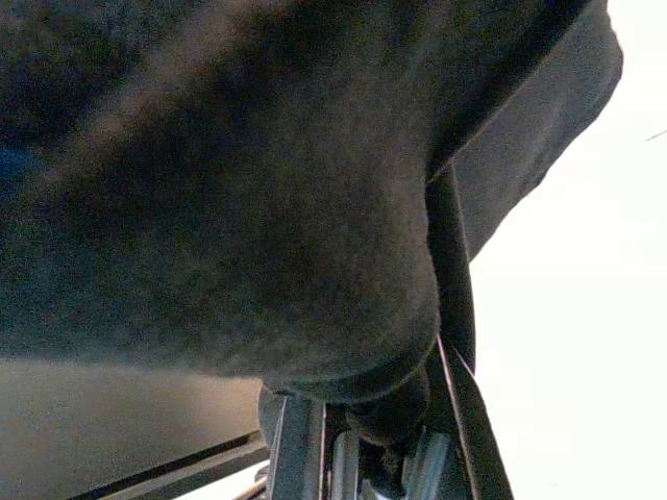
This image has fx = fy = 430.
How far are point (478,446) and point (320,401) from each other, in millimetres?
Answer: 26 mm
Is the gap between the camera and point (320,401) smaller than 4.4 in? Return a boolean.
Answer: true
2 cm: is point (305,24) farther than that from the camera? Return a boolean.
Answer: true
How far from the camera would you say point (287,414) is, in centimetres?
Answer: 7.1 cm
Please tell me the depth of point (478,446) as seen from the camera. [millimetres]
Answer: 66 mm
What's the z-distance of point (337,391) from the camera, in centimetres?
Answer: 6.7 cm
